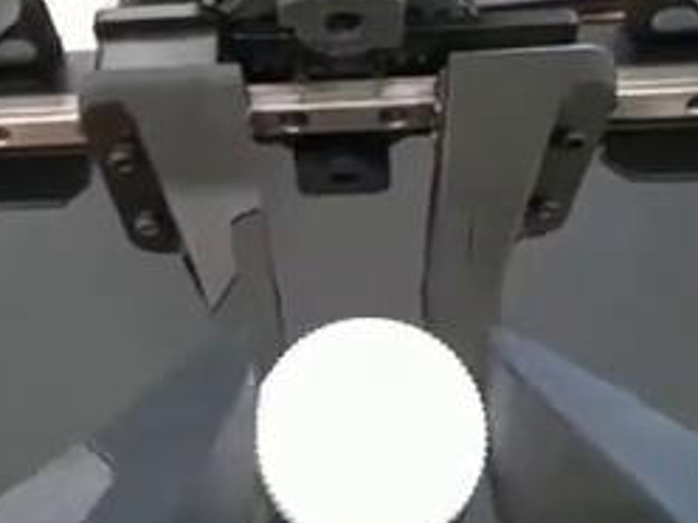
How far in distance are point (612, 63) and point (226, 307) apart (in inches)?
3.06

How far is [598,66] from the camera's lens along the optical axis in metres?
0.157

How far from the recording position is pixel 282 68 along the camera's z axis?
179mm

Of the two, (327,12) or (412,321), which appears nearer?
(327,12)

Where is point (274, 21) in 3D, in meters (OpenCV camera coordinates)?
(-0.014, -0.046, 0.171)

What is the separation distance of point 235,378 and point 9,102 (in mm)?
111

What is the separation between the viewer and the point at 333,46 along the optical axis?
16.7cm

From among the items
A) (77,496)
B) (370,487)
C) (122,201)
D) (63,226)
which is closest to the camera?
(77,496)

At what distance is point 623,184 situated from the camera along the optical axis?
0.519m

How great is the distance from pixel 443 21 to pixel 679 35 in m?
0.047

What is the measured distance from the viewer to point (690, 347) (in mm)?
459

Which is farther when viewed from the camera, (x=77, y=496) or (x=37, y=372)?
(x=37, y=372)

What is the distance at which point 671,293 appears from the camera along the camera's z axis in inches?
18.77

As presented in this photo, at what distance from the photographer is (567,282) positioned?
47.9 centimetres

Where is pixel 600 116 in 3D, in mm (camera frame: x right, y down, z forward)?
(44, -26, 165)

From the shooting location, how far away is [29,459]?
0.407 m

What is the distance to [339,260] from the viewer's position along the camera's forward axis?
1.583 feet

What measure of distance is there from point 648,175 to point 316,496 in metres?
0.126

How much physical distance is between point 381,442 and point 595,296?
15.35 inches

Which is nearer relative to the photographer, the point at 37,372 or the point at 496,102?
the point at 496,102

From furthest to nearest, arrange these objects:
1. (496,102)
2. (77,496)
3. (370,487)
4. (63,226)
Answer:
1. (63,226)
2. (496,102)
3. (370,487)
4. (77,496)

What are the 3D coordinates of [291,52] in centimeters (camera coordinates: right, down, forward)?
(-1.1, -4.1, 17.5)

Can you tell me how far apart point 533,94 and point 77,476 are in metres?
0.112
